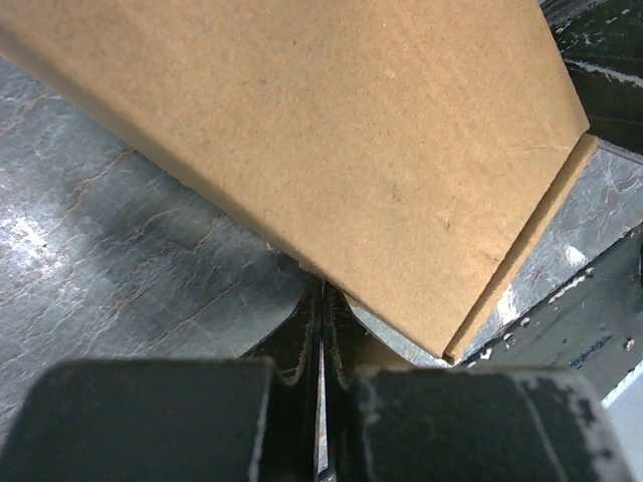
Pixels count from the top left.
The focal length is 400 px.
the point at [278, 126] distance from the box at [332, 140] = 1.2 centimetres.
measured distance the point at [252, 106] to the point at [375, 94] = 2.8 centimetres.
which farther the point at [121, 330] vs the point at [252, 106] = The point at [121, 330].
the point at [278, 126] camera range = 7.8 centimetres.
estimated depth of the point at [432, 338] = 11.2 centimetres.
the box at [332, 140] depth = 8.4 centimetres.
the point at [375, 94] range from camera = 8.6 centimetres.
